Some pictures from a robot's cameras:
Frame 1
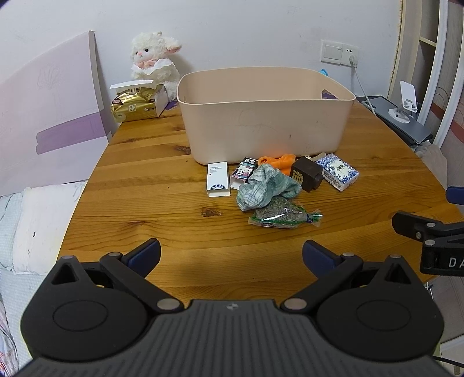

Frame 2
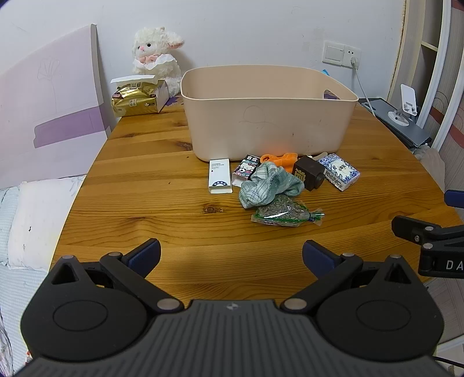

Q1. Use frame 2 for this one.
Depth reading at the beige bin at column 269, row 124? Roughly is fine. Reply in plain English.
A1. The camera depth at the beige bin at column 269, row 124 is 302mm.

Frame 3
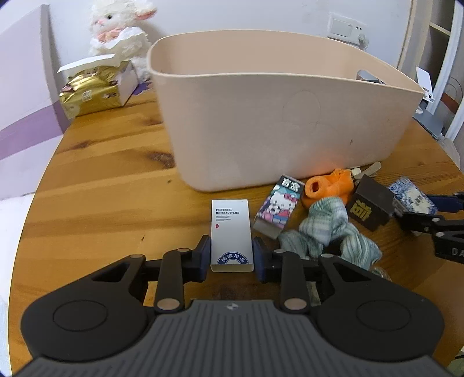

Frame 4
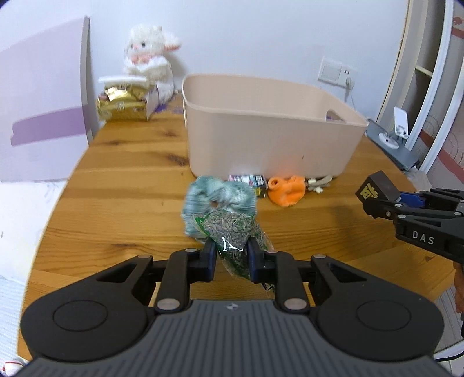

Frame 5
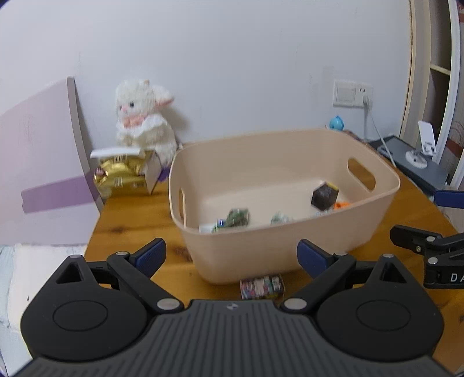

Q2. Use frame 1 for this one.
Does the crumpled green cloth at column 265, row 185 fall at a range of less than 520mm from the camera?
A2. yes

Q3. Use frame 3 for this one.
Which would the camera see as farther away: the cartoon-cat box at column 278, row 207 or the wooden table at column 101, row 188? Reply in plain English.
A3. For the cartoon-cat box at column 278, row 207 versus the wooden table at column 101, row 188, the deeper object is the wooden table.

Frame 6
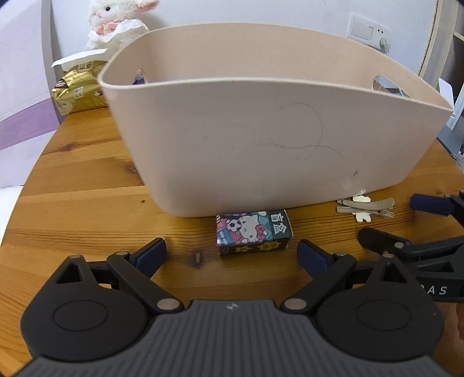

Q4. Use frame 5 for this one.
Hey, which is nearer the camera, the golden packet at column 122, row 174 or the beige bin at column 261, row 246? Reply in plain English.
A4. Of the golden packet at column 122, row 174 and the beige bin at column 261, row 246, the one in front from the camera's view is the beige bin.

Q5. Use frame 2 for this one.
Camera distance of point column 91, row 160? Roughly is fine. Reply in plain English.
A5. The z-distance from the camera to point column 91, row 160 is 697mm.

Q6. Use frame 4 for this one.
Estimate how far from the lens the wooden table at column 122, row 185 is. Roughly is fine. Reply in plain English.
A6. The depth of the wooden table at column 122, row 185 is 298mm.

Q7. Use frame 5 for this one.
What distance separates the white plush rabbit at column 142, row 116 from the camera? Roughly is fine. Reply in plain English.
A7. The camera sees the white plush rabbit at column 142, row 116 at a depth of 463mm.

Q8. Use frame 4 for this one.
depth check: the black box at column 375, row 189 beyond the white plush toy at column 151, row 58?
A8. no

